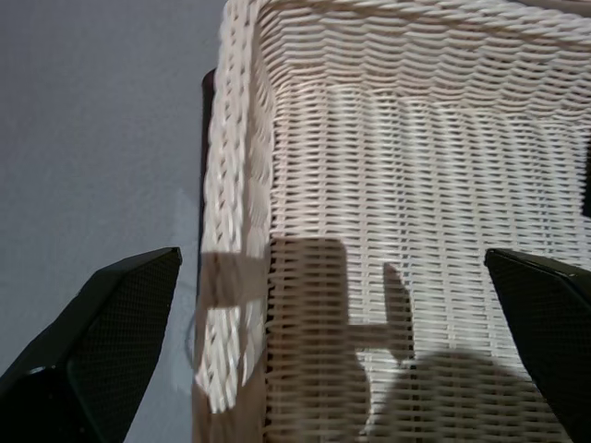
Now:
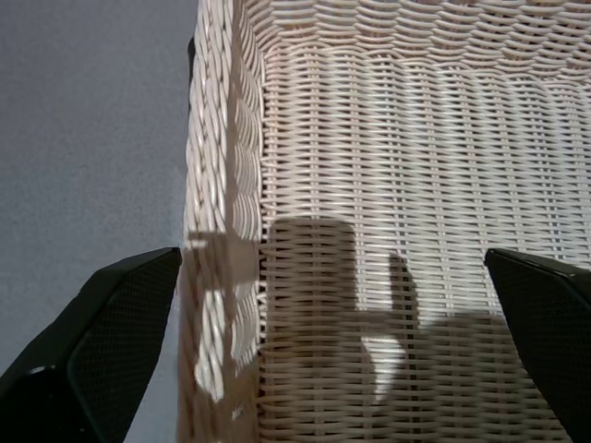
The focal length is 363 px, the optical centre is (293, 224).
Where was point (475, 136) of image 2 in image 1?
[475, 171]
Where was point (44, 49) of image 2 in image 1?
[55, 72]
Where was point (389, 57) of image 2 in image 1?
[394, 95]
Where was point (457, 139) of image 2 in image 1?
[458, 174]
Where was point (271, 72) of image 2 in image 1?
[282, 107]
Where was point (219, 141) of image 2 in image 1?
[237, 178]
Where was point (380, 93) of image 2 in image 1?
[386, 129]
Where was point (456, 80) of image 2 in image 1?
[457, 118]
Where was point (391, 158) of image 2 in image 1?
[395, 190]
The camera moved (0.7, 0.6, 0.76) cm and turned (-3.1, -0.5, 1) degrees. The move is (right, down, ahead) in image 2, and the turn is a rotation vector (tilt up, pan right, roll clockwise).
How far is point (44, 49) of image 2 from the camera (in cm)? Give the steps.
In image 1: (55, 72)
Lens distortion: small
With the camera's turn undone = (55, 72) rotated by (3.1, 0.5, -1) degrees = (51, 54)
Parallax in x = 51 - 44 = 7 px, too small to triangulate
Estimated depth ~ 63.4 cm
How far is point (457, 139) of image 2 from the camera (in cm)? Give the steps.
In image 1: (458, 174)
Lens distortion: small
With the camera's turn undone = (458, 174) rotated by (3.1, 0.5, -1) degrees = (462, 151)
Parallax in y = 151 - 139 = 12 px
Pixels from centre = 151 - 224 = -73 px
Depth = (focal length * move down - pixels from centre * move ahead) / parallax = (363 * 0.6 - (-73) * 0.76) / 12 = (217.8 - (-55.48)) / 12 = 273.28 / 12 = 22.8 cm
